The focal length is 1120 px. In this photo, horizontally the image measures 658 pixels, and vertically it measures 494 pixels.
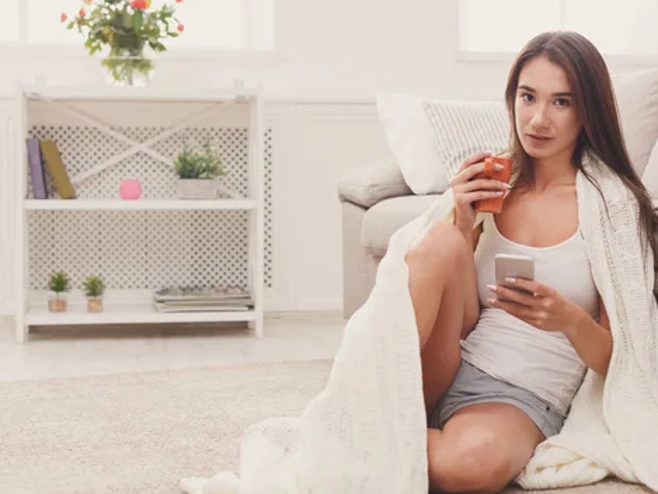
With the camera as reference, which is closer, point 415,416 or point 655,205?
point 415,416

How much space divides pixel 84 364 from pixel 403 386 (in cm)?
179

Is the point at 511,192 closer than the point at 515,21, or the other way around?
the point at 511,192

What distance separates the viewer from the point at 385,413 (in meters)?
1.76

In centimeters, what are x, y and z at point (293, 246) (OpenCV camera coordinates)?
(-13, 0, 433)

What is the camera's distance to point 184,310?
3.86 m

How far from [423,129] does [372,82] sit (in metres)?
1.05

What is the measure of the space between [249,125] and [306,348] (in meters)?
1.02

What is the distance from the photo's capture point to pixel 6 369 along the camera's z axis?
10.7 feet

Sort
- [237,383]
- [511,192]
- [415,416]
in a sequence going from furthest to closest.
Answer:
[237,383], [511,192], [415,416]

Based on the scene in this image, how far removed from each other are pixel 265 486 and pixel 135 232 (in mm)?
2621

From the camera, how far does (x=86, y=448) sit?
224cm

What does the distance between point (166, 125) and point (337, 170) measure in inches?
26.4

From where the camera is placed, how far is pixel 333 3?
432 centimetres

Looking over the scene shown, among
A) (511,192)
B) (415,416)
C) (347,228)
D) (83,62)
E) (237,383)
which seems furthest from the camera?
(83,62)

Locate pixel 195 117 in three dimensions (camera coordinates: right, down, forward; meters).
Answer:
(-0.49, -0.48, 4.15)

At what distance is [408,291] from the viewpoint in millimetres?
1818

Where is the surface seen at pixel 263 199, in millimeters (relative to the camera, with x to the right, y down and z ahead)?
(-223, -159, 3807)

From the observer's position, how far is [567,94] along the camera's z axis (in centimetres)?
196

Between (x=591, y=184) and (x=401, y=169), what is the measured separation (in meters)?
1.37

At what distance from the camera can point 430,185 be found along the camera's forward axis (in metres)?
3.27

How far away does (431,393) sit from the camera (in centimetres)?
197

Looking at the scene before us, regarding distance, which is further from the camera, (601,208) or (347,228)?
(347,228)
